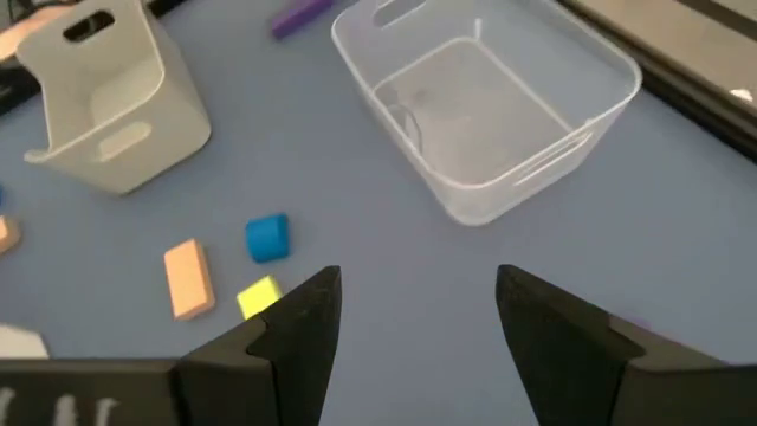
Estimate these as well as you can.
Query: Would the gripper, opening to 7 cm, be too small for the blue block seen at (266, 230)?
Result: No
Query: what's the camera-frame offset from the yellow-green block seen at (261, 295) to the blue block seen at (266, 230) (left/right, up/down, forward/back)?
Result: 0.0 cm right, 5.0 cm up and 1.2 cm forward
